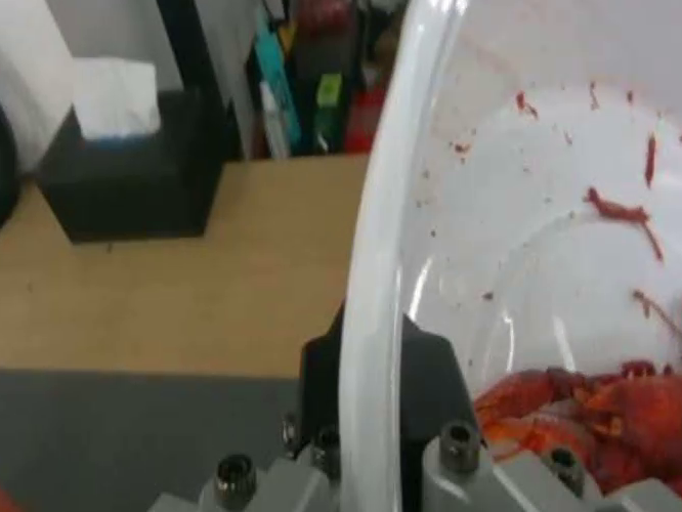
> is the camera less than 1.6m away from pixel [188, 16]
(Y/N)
Y
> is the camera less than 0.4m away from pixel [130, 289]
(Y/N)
N
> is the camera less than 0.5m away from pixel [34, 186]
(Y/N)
N
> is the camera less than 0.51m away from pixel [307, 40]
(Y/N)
N
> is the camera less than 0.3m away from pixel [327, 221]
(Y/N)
N
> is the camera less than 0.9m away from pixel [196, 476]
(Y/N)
Y
